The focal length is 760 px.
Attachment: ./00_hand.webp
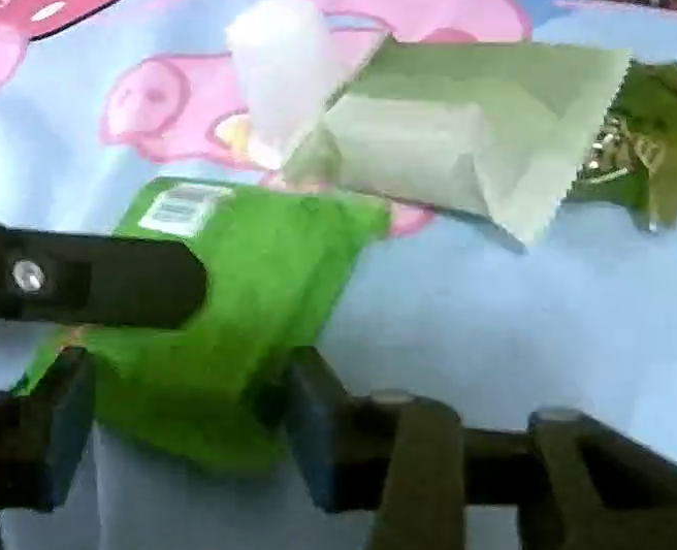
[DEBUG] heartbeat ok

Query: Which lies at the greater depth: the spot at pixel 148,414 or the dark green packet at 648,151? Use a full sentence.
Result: Comparing how far the spot at pixel 148,414 and the dark green packet at 648,151 are from the camera, the farther is the dark green packet at 648,151.
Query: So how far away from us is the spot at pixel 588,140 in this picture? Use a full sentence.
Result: The z-distance from the camera to the spot at pixel 588,140 is 18.0 centimeters.
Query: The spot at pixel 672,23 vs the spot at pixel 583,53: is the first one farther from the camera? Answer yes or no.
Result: Yes.
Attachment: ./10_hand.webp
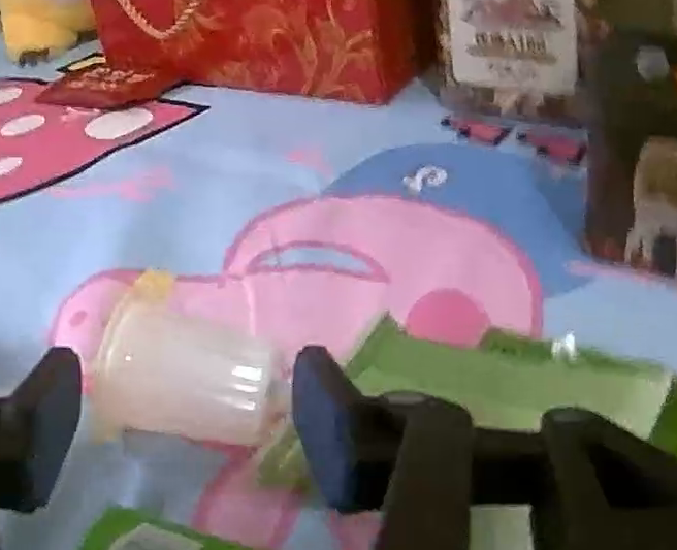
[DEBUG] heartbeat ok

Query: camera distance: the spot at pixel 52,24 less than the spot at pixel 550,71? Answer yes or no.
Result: No.
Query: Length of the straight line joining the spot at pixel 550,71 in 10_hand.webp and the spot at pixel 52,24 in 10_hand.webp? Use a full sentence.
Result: In the real scene, the spot at pixel 550,71 in 10_hand.webp and the spot at pixel 52,24 in 10_hand.webp are separated by 36.2 centimeters, point to point.
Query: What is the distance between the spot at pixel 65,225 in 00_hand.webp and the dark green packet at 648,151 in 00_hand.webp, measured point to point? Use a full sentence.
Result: The real-world distance between the spot at pixel 65,225 in 00_hand.webp and the dark green packet at 648,151 in 00_hand.webp is approximately 17.5 centimeters.
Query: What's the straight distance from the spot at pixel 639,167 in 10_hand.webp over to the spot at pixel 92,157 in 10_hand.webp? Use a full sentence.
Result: The real-world distance between the spot at pixel 639,167 in 10_hand.webp and the spot at pixel 92,157 in 10_hand.webp is approximately 25.9 centimeters.
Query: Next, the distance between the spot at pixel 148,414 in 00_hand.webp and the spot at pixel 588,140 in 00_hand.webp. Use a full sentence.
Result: The real-world distance between the spot at pixel 148,414 in 00_hand.webp and the spot at pixel 588,140 in 00_hand.webp is approximately 12.0 centimeters.
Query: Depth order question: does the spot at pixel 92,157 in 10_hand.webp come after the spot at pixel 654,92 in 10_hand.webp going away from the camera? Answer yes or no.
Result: Yes.
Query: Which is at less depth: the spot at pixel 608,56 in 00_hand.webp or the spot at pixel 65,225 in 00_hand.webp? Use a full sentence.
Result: Depth-wise, of the spot at pixel 608,56 in 00_hand.webp and the spot at pixel 65,225 in 00_hand.webp, the nearer is the spot at pixel 608,56 in 00_hand.webp.
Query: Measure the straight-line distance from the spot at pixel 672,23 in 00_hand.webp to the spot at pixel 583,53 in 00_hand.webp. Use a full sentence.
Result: The real-world distance between the spot at pixel 672,23 in 00_hand.webp and the spot at pixel 583,53 in 00_hand.webp is approximately 7.4 centimeters.
